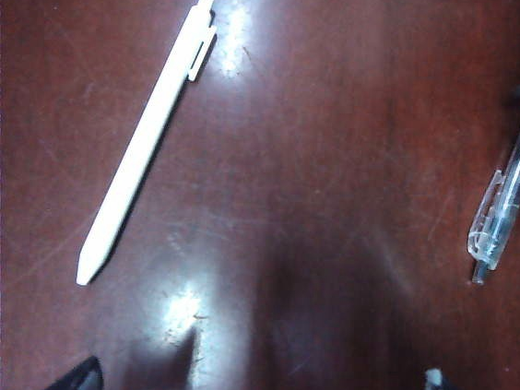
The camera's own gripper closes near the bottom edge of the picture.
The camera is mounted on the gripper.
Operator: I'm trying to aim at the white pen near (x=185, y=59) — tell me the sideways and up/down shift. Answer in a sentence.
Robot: Aiming the tool tip at the white pen near (x=185, y=59) without moving forward requires 4.7 cm left and 4.6 cm up.
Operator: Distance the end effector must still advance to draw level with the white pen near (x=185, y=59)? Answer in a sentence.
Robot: The white pen near (x=185, y=59) lies ahead of the gripper tips, along the gripper axis, by 14.0 cm.
